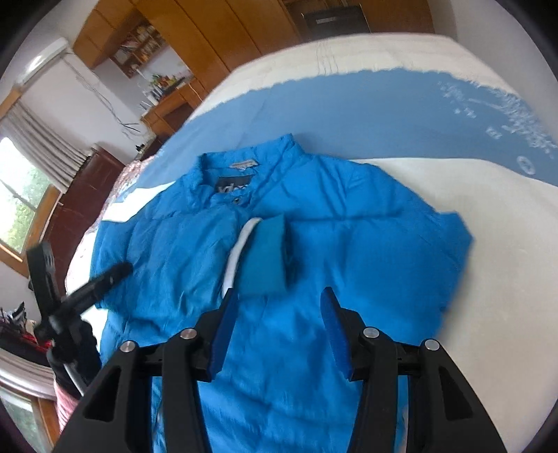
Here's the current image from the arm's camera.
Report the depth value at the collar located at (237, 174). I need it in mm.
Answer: About 289 millimetres.
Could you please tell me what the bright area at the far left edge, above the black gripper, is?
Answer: A window
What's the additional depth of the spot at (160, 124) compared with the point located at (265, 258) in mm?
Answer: About 2041 millimetres.
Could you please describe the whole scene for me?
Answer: A bright blue garment with a white stripe on its folded sleeve is spread out on a bed with white and blue bedding. Black gripper fingers reach in from the bottom edge, and another black gripper is visible at the left. Wooden furniture and a bright window can be seen in the background.
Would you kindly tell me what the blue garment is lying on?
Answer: The blue garment is lying on a bed with white and blue bedding.
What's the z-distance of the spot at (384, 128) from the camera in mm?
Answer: About 235 millimetres.
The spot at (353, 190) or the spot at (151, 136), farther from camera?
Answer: The spot at (151, 136).
